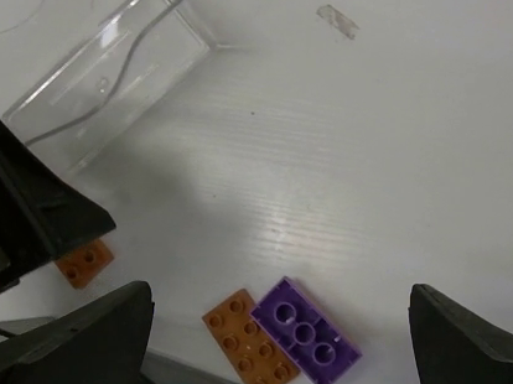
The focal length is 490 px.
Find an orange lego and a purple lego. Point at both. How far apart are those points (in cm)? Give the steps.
Orange lego: at (265, 369), depth ≈ 29.4 cm
Purple lego: at (284, 314), depth ≈ 28.5 cm
Offset in the image plane ≈ 3.7 cm
Depth offset = 29.4 - 28.5 = 0.9 cm
Total distance = sqrt(offset in the image plane^2 + depth offset^2) = sqrt(3.7^2 + 0.9^2) = 3.8 cm
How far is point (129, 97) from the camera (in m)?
0.330
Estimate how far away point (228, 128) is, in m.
0.317
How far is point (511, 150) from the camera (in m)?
0.287
